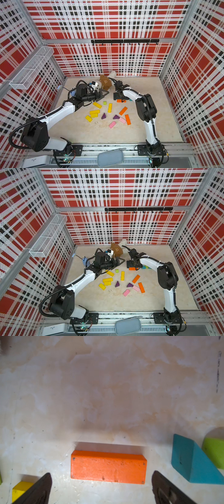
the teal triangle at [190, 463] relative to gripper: Right 9.5 cm; up 0.4 cm; forward 1.6 cm.
